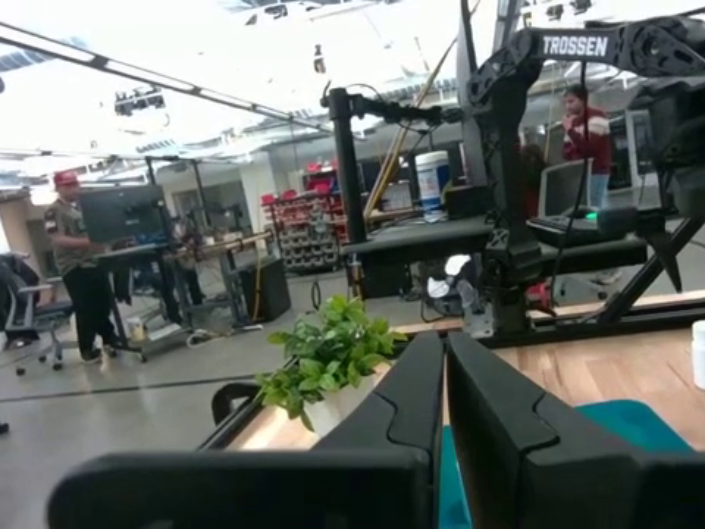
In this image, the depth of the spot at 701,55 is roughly 1.4 feet.
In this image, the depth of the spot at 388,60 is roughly 13.1 feet.
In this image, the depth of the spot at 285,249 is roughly 12.9 feet.
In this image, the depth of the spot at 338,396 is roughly 1.6 feet.
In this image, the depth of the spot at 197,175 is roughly 14.4 feet.
